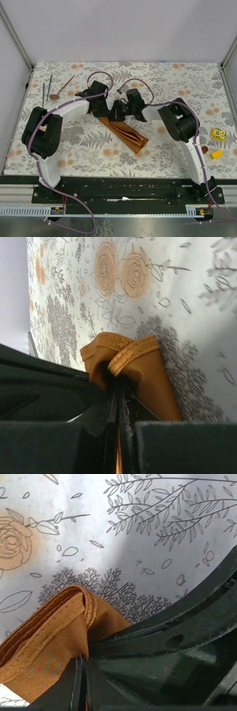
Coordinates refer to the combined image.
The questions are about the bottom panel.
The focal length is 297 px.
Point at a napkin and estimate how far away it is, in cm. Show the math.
Pixel: (38, 642)
Endpoints: (0, 683), (104, 600)
Apparent size = √((104 − 0)² + (683 − 600)²) = 133 px
True size ≈ 7.0 cm
Distance from the camera = focal length × true size ÷ apparent size = 297 × 7.0 ÷ 133 = 15.6 cm
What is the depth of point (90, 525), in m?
0.156
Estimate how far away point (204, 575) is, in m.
0.188
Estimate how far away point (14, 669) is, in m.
0.151
